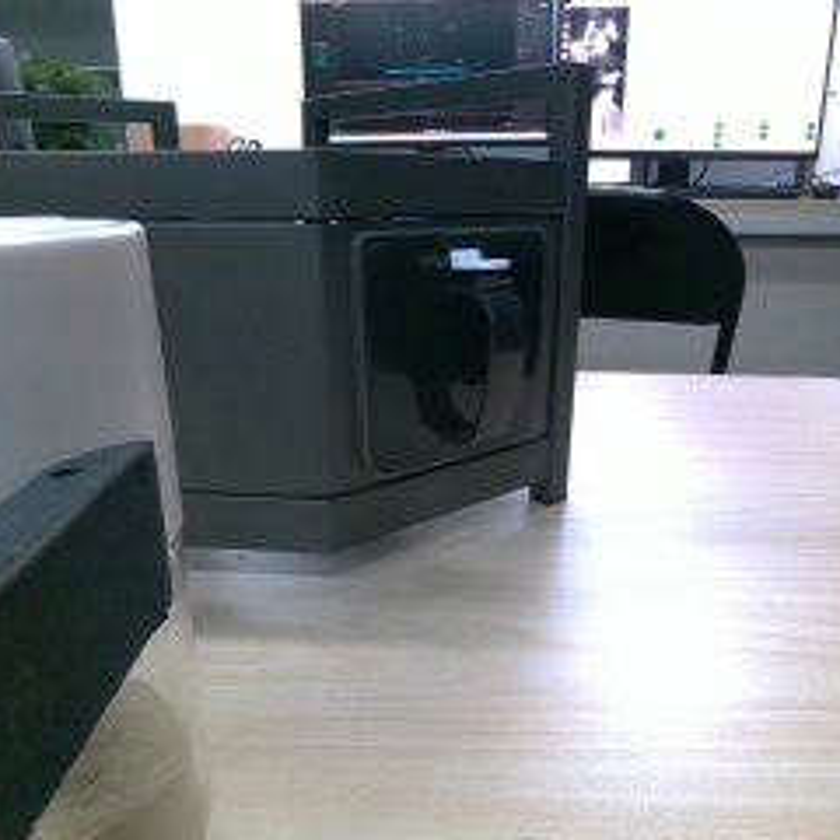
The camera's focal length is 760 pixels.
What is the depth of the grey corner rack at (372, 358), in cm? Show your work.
True size ≈ 14.2 cm
Opposite edges: (150, 153), (191, 543)
Apparent size = √((191 - 150)² + (543 - 153)²) = 392 px
Distance from the camera = focal length · true size / apparent size = 760 · 14.2 / 392 = 27.5 cm
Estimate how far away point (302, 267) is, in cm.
25.8
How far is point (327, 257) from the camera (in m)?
0.259
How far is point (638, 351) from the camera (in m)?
1.503
